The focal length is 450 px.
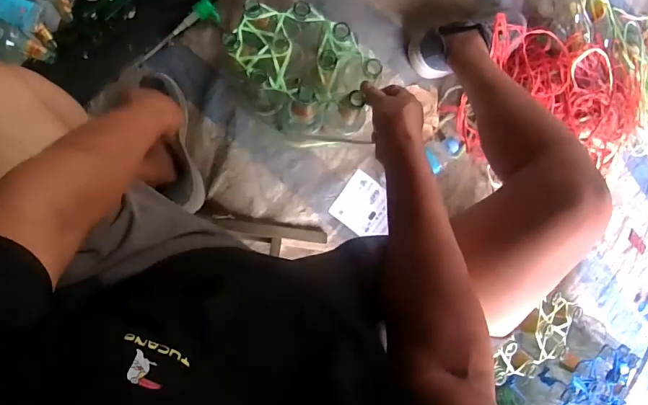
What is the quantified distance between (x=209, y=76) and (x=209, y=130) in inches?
4.15

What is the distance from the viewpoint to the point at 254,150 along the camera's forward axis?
84.0 centimetres

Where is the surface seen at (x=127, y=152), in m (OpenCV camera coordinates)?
(-0.198, -0.050, 0.416)

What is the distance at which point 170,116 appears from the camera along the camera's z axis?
1.803 ft

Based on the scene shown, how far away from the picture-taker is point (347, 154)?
847mm

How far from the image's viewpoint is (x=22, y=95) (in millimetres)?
365

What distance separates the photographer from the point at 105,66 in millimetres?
796

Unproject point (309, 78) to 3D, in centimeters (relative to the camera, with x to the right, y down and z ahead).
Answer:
(-1.9, -19.9, 70.5)

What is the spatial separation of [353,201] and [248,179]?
0.205 metres

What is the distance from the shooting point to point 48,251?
0.268 metres

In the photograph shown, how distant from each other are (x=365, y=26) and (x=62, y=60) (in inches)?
25.37

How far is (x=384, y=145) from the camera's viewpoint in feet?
1.757

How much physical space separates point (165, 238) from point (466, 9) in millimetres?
785

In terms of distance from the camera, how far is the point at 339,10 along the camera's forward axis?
2.760 ft

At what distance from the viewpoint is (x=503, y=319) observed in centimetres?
47.5

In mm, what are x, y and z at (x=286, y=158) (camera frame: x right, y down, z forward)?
(-71, -84, 838)

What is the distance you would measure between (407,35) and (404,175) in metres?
0.479
